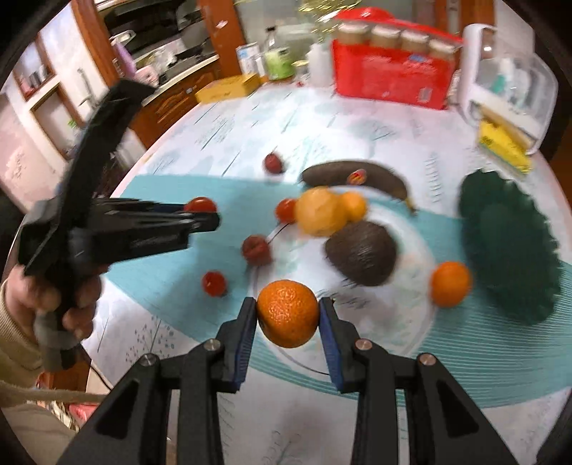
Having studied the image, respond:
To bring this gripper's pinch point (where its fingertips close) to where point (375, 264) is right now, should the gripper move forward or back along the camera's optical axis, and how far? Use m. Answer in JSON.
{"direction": "forward", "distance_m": 0.046}

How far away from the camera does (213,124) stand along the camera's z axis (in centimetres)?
44.7

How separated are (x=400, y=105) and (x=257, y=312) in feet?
1.738

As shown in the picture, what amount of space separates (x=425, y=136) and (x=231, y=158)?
363 mm

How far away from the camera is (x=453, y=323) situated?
168mm

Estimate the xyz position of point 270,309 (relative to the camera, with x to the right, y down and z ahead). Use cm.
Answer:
(-0.8, 3.2, 10.6)

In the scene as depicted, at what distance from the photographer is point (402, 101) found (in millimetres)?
376

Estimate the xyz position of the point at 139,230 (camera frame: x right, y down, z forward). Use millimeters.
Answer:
(-77, -8, 95)

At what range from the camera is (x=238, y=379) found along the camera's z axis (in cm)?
6.4

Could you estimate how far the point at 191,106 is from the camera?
1267 mm

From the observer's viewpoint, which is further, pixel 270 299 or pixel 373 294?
pixel 373 294

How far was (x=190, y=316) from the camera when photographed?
0.224 meters

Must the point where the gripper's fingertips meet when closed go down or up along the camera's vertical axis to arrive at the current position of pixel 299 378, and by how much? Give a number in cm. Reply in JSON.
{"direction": "down", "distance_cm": 8.7}

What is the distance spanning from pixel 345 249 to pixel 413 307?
9.6 cm

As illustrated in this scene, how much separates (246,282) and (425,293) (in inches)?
7.67

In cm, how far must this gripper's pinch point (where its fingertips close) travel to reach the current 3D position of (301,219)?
11.4

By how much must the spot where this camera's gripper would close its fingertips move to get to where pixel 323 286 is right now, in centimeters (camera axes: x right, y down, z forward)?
(3.6, 0.5, 8.8)

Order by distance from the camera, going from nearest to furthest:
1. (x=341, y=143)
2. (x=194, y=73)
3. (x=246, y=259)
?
1. (x=246, y=259)
2. (x=341, y=143)
3. (x=194, y=73)

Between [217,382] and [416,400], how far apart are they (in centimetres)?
6.9

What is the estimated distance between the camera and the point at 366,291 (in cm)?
20.6

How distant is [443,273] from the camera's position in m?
0.167

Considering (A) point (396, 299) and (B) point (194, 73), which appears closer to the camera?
(A) point (396, 299)

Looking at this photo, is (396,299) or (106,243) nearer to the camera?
(106,243)

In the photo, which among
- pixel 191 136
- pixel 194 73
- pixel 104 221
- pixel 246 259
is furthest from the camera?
pixel 194 73

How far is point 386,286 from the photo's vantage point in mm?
204

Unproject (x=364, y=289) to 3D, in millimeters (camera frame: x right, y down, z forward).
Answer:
(78, 44, 208)

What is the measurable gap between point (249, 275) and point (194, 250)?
9.0cm
